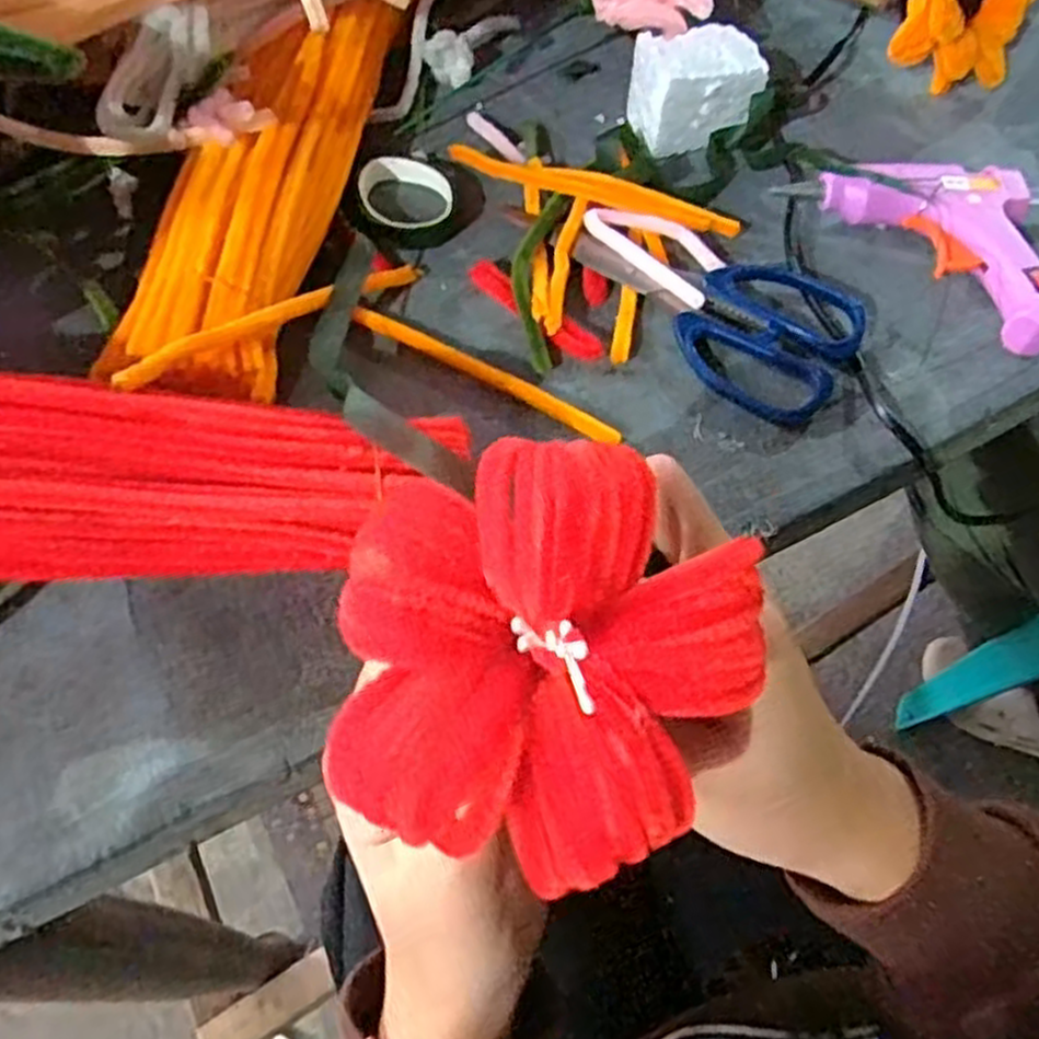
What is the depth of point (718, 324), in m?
0.389
